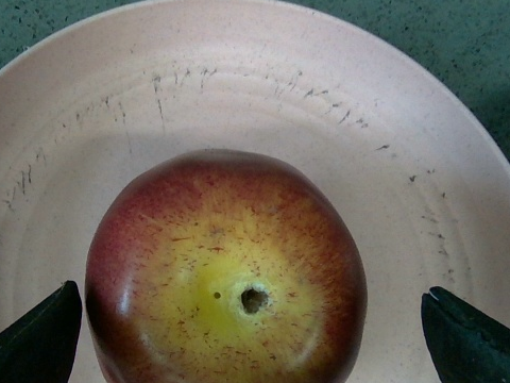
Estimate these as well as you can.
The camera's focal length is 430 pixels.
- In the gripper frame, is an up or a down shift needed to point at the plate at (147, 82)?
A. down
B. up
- B
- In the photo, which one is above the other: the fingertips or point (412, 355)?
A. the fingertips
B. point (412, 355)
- A
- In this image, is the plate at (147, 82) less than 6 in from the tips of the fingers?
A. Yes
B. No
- A
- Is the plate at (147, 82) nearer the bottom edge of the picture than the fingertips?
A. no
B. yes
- A
